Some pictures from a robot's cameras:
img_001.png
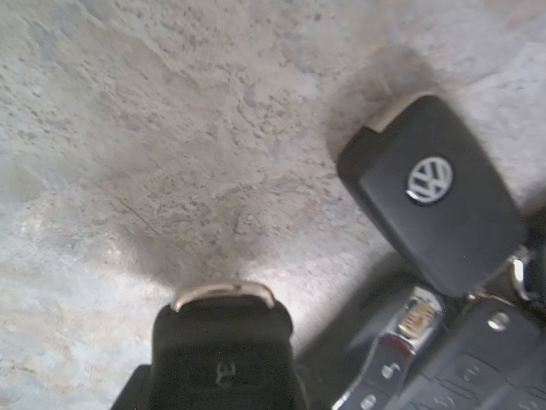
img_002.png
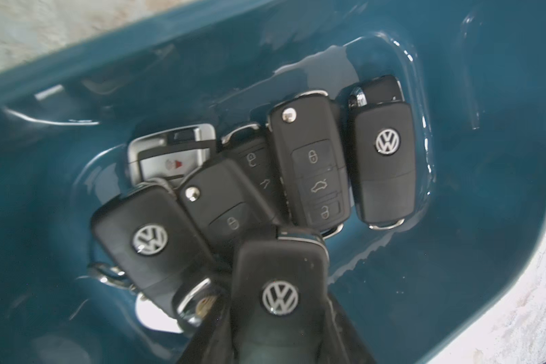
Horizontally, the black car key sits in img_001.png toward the right.
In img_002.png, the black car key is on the right.
